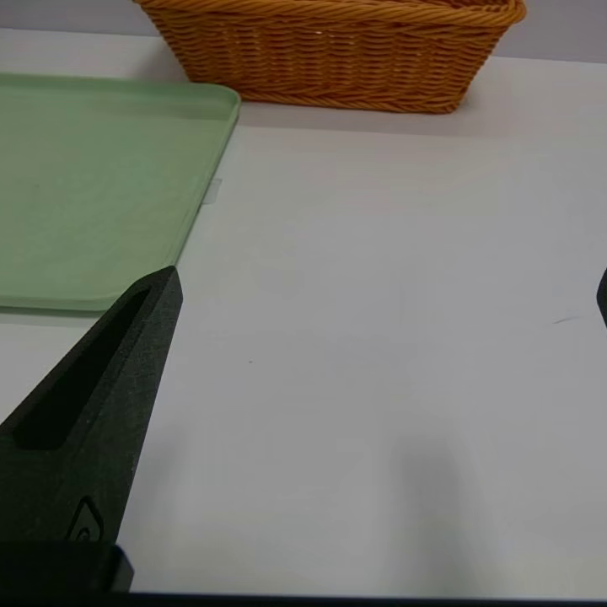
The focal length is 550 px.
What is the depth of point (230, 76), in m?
0.437
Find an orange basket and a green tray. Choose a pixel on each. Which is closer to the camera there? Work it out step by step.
Orange basket: at (390, 56), depth ~ 40.8 cm
Green tray: at (1, 188), depth ~ 33.7 cm
Depths: 33.7 < 40.8
Answer: green tray
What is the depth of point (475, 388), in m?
0.237
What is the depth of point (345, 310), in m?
0.271
